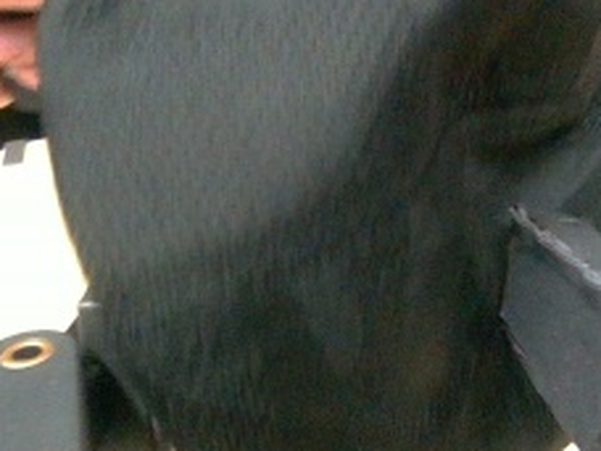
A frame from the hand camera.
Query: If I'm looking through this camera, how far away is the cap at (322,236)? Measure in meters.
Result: 0.10 m
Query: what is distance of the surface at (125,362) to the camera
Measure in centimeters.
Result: 8 cm
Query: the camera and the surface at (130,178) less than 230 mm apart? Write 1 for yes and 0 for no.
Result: 1
